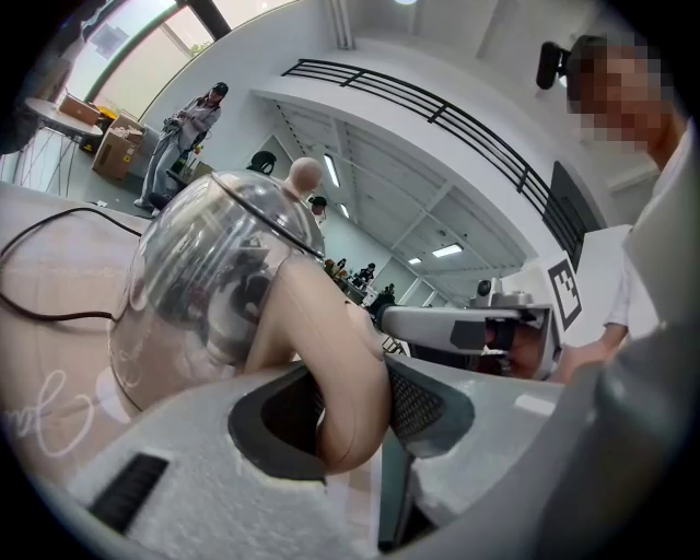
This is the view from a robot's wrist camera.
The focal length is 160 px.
the camera and pixel (x=454, y=238) less than 3.9m apart? Reply YES or NO. YES
What is the depth value of pixel (x=441, y=255)? About 3.69m.
Between pixel (x=397, y=254) and pixel (x=412, y=188), which is further from where the shot was taken? I'd go with pixel (x=397, y=254).
Say how far pixel (x=377, y=129) is from pixel (x=397, y=254). Approximately 3.80m.
How far into the scene is pixel (x=442, y=164), counting from the camera? Around 1.55m.
How far is pixel (x=454, y=238) from pixel (x=418, y=139)? Roughly 2.12m in a straight line.
What distance separates pixel (x=377, y=129) from the camera? It's roughly 1.68m from the lens.
